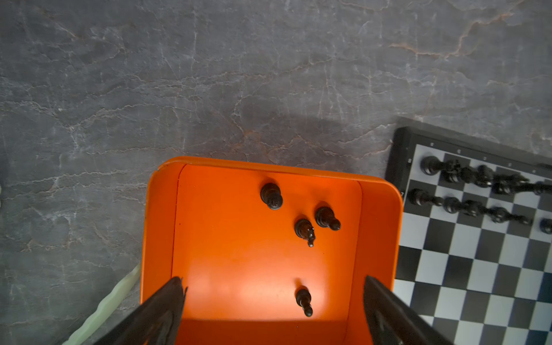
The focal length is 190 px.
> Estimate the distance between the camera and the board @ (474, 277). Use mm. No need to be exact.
208 millimetres
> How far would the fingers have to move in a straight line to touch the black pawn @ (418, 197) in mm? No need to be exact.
173 millimetres
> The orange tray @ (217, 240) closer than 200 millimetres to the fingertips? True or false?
true
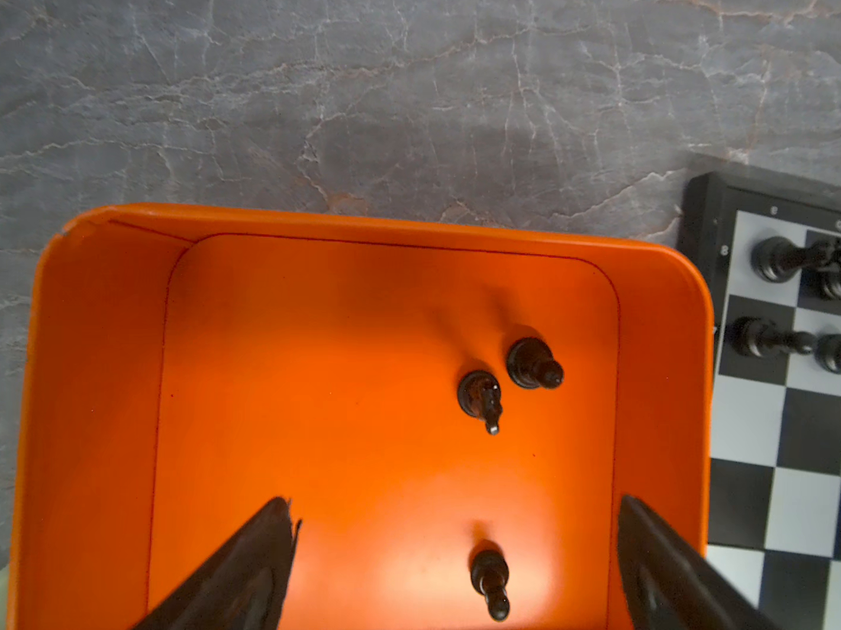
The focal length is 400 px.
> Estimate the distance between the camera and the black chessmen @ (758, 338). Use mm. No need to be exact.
160 millimetres
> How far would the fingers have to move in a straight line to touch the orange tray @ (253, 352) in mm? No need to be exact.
104 millimetres
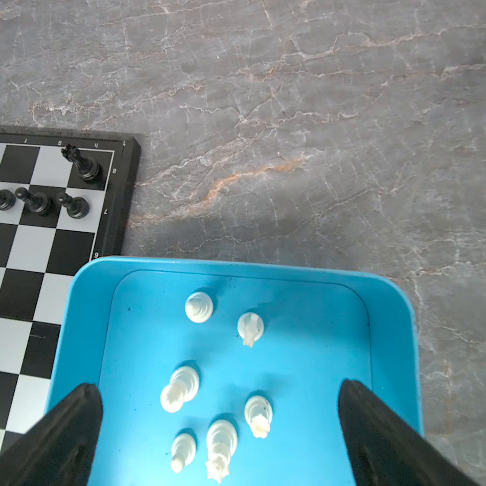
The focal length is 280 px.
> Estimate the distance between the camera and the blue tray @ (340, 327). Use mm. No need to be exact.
188 millimetres
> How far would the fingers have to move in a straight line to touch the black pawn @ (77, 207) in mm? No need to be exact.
166 millimetres
